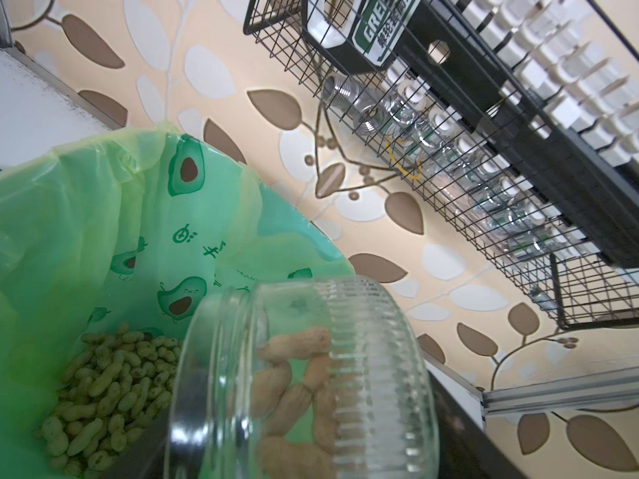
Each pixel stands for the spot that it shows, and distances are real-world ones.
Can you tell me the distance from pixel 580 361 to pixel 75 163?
2.446 feet

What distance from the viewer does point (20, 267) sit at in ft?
0.499

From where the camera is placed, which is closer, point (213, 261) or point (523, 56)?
point (523, 56)

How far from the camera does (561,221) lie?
20.9 cm

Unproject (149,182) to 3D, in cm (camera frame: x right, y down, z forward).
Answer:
(-13.2, -4.1, 20.2)

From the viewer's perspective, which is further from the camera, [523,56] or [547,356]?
[547,356]

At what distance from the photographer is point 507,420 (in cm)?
55.8

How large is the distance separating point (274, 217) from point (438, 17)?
16.1cm

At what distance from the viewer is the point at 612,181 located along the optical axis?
16.8cm

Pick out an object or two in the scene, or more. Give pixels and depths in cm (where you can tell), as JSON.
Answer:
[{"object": "ribbed jar", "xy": [333, 373]}, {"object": "green liner", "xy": [42, 248], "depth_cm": 15.9}]

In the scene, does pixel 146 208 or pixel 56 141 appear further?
pixel 56 141

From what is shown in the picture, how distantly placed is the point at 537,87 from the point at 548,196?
81 mm

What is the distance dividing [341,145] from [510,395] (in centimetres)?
58.8

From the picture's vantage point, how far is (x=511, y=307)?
19.93 inches

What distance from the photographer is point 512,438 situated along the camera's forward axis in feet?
1.752

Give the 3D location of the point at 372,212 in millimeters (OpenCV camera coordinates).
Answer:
(88, -43, 450)

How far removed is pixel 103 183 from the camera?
164 mm

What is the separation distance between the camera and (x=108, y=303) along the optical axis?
282mm
